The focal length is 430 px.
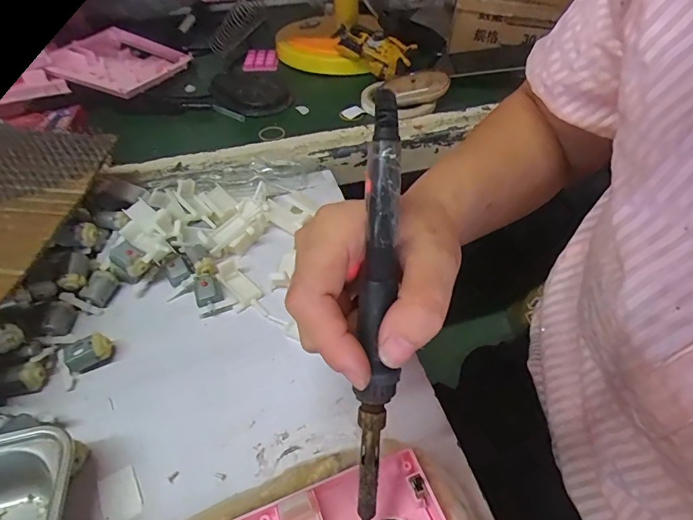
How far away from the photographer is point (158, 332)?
32.7cm

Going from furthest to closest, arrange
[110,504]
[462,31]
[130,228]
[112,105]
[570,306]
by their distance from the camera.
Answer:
1. [462,31]
2. [112,105]
3. [130,228]
4. [570,306]
5. [110,504]

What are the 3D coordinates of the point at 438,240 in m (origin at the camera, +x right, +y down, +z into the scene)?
(0.043, -0.009, 0.199)

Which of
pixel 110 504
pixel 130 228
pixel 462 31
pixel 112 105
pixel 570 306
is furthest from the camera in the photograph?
pixel 462 31

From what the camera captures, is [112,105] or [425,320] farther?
[112,105]

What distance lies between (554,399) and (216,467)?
9.19 inches

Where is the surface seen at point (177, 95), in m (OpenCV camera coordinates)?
(-0.222, -0.216, 0.566)

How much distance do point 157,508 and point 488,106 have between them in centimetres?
51.6

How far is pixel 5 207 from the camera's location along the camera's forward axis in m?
0.330

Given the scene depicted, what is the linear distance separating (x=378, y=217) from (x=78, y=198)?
277mm

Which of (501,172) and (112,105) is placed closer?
(501,172)

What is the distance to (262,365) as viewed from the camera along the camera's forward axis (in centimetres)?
30.5

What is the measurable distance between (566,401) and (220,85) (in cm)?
53.8

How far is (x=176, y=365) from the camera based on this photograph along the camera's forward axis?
1.002 ft

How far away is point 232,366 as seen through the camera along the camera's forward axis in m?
0.305

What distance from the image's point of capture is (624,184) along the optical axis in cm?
21.1

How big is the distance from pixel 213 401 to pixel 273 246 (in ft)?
0.479

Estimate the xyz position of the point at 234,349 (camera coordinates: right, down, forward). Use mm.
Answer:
(-82, 66, 316)

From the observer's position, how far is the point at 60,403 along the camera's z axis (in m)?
0.289

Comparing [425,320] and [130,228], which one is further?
[130,228]

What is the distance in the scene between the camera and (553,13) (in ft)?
1.792

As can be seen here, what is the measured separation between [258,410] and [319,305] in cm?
14.5

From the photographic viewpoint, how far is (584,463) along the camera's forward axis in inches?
11.13
